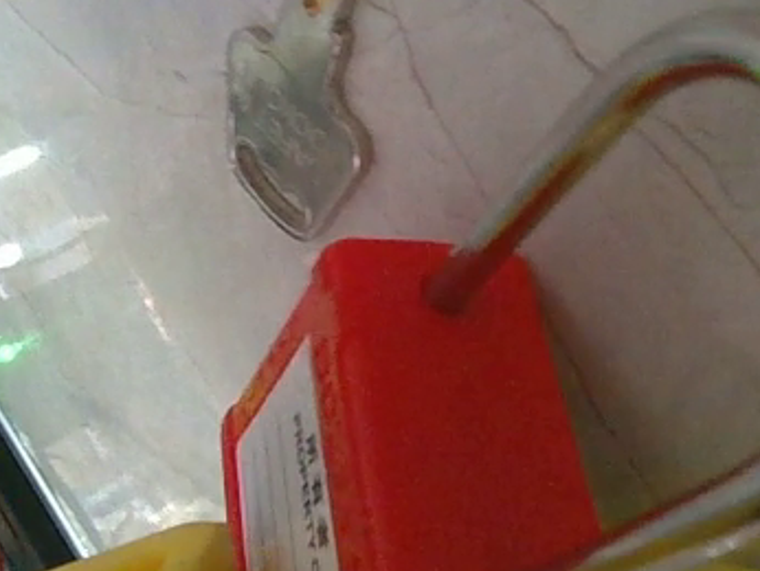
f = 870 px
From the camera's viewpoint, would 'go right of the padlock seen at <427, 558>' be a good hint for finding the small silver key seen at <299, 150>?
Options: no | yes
no
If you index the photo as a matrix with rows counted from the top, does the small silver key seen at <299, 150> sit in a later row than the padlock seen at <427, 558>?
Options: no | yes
no
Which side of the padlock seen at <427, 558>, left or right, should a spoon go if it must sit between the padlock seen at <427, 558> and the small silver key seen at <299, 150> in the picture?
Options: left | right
left
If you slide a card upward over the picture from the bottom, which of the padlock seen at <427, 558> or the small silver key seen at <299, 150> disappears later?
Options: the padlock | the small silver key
the small silver key
